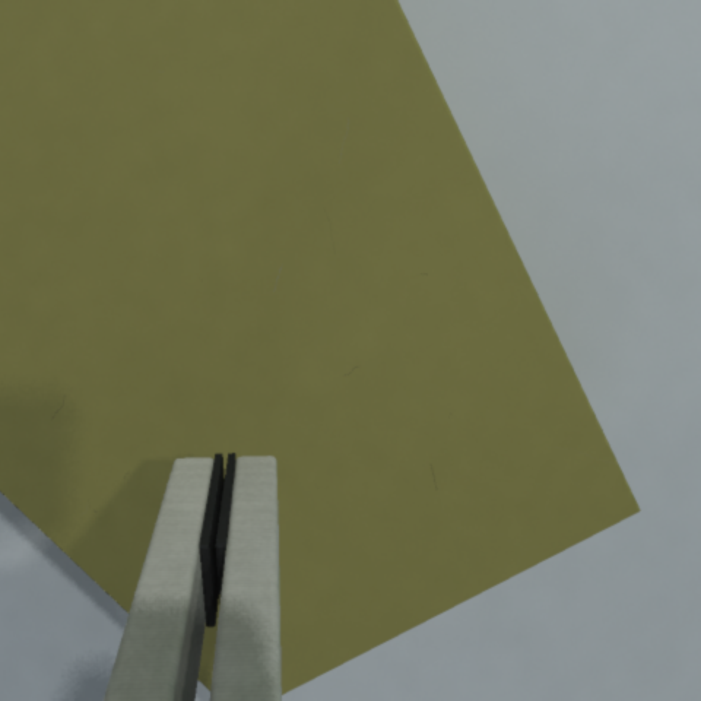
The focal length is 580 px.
Relative to the end effector, the point at (374, 167) falls on the right.
From the hand's current position, the point at (491, 516) is to the right.
To face the box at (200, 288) head-on, the hand should translate 0.6 centimeters left and 3.2 centimeters up.
To be level with the box, the gripper must still advance 2.2 centimeters.
